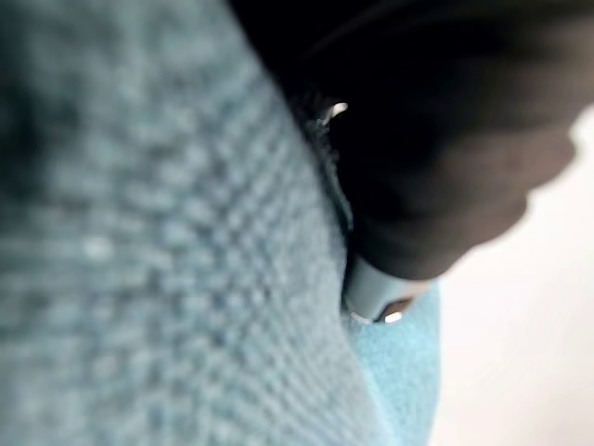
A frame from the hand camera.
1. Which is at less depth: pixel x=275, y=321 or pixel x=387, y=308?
Pixel x=275, y=321
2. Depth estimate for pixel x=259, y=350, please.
5.8 cm
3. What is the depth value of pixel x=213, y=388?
4.9 cm
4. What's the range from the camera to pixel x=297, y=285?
6.8 cm
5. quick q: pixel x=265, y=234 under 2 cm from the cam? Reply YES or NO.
NO
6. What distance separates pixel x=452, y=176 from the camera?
5.4 cm
